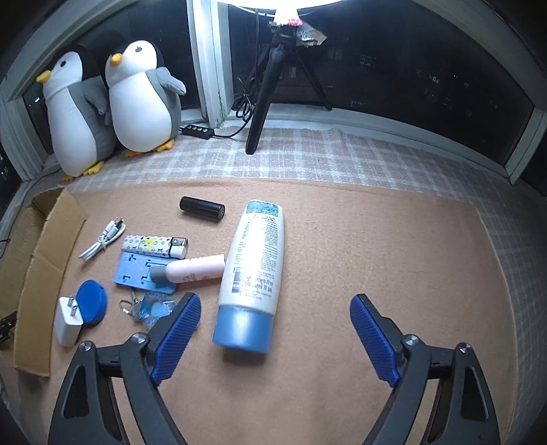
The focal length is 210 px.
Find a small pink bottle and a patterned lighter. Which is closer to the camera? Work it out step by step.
Small pink bottle: at (194, 269), depth ≈ 16.9 cm
Patterned lighter: at (155, 246), depth ≈ 19.0 cm
Comparison: 16.9 < 19.0
Closer: small pink bottle
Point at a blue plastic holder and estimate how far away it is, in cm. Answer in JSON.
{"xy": [136, 269], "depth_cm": 18.0}
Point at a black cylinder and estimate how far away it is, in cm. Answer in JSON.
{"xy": [202, 208], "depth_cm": 21.4}
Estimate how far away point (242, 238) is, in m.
0.18
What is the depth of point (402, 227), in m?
0.22
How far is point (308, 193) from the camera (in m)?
0.24
